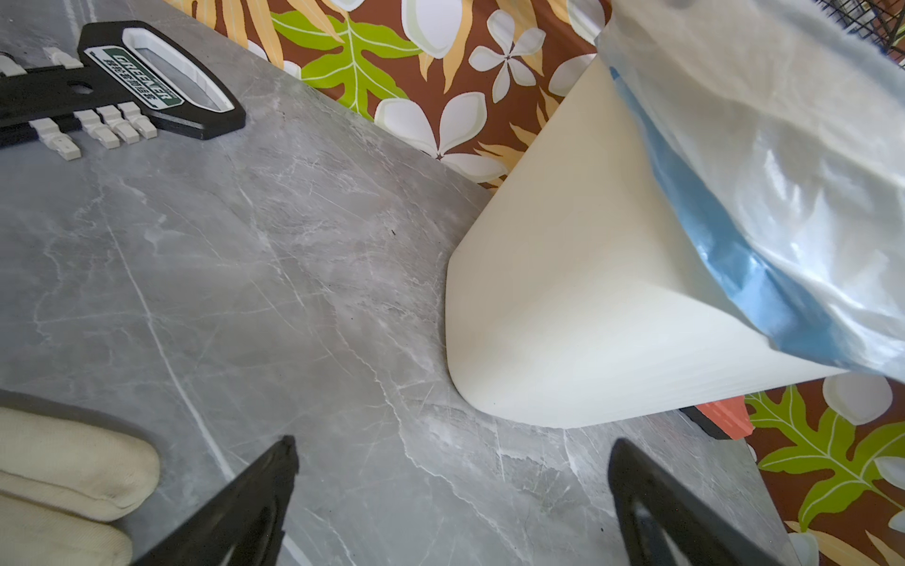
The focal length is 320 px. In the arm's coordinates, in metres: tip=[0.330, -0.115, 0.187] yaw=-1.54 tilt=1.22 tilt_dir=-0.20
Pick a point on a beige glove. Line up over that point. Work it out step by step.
Beige glove: pixel (80, 468)
Where the gripper would land: (312, 510)
Offset right in the image ≈ -0.120 m
Offset up in the image ≈ 0.011 m
Image right, in the arm's axes = (cos(yaw), sin(yaw)) = (cos(-1.54), sin(-1.54)) = (0.031, -1.000)
Image up, in the arm's axes = (-sin(yaw), cos(yaw)) = (1.000, 0.031)
Move = offset right × image right + offset up × image up = -0.120 × (0.031, -1.000) + 0.011 × (1.000, 0.031) = (0.007, 0.120) m
New position = tip + move = (0.330, -0.115) + (0.007, 0.120) = (0.337, 0.005) m
Distance to move = √(0.007² + 0.120²) = 0.120 m
Lined up before moving (within 0.02 m)? 0.120 ≥ 0.02, so no
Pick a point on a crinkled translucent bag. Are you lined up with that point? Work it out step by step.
Crinkled translucent bag: pixel (765, 101)
Where the gripper would land: (312, 510)
Offset right in the image ≈ 0.056 m
Offset up in the image ≈ 0.085 m
Image right, in the arm's axes = (cos(yaw), sin(yaw)) = (cos(-1.54), sin(-1.54)) = (0.031, -1.000)
Image up, in the arm's axes = (-sin(yaw), cos(yaw)) = (1.000, 0.031)
Move = offset right × image right + offset up × image up = 0.056 × (0.031, -1.000) + 0.085 × (1.000, 0.031) = (0.087, -0.053) m
New position = tip + move = (0.330, -0.115) + (0.087, -0.053) = (0.417, -0.168) m
Distance to move = √(0.087² + (-0.053)²) = 0.102 m
Lined up (within 0.02 m)? 0.102 ≥ 0.02, so no
